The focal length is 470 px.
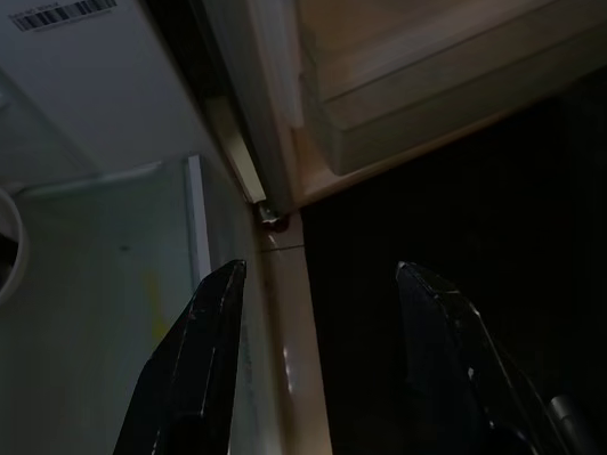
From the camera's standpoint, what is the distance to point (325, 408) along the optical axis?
61.9 centimetres

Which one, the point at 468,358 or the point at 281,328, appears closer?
the point at 468,358

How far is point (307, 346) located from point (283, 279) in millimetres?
105

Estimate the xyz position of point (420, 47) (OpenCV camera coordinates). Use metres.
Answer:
(0.116, -0.180, 0.467)

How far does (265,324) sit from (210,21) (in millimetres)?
433

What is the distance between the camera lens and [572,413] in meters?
0.576

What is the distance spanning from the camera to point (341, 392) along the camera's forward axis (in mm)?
622

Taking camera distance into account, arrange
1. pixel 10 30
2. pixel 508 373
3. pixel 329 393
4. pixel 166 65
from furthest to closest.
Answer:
1. pixel 329 393
2. pixel 166 65
3. pixel 10 30
4. pixel 508 373

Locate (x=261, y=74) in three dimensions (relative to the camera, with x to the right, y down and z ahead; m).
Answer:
(-0.034, -0.122, 0.370)

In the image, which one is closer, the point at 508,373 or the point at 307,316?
the point at 508,373

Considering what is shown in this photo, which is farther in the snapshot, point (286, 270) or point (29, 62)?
point (286, 270)

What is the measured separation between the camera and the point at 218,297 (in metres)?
0.091

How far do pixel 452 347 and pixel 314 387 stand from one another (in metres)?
0.586

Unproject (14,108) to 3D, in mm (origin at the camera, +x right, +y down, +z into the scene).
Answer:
(-202, -83, 315)

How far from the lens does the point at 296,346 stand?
25.92 inches

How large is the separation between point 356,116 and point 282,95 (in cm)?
9.8

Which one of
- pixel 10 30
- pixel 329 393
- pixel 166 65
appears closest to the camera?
pixel 10 30

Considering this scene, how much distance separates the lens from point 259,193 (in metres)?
0.687

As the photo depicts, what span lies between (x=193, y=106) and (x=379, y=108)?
7.77 inches

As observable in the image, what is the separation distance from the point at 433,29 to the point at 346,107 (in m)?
0.115

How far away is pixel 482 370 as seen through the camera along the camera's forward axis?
73mm

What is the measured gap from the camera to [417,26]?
0.462 meters

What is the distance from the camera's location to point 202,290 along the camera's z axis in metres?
0.094
